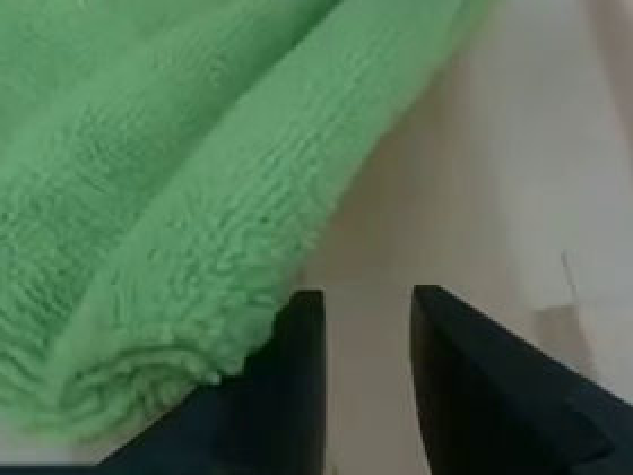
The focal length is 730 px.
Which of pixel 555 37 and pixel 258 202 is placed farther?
pixel 555 37

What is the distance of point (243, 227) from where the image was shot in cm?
11.0

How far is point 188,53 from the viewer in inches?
5.72

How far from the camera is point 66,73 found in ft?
0.484

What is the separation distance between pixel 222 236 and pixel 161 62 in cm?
5.2

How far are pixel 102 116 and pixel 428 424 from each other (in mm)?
85

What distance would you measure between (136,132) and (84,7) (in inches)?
1.43

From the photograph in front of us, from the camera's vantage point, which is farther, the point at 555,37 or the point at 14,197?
the point at 555,37

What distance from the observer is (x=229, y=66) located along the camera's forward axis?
0.145 m

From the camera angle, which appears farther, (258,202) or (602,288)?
(602,288)

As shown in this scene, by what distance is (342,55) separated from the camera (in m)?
0.130

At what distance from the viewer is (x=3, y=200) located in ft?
0.431

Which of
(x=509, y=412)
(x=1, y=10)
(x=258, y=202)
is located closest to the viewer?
(x=509, y=412)

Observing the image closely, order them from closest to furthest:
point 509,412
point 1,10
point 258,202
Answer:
point 509,412 → point 258,202 → point 1,10

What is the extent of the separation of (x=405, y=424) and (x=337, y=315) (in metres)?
0.024

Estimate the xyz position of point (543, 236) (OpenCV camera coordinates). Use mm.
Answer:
(48, 0, 157)

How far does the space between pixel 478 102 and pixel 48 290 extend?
0.323ft

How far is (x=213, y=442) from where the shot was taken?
0.063 meters

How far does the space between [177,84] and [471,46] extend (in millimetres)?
69

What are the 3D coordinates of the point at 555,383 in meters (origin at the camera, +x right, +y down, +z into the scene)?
(0.024, 0.014, 0.074)

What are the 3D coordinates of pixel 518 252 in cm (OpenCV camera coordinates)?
(4.2, 0.3, 15.6)

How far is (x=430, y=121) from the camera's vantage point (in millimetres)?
161

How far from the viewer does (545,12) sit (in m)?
0.172
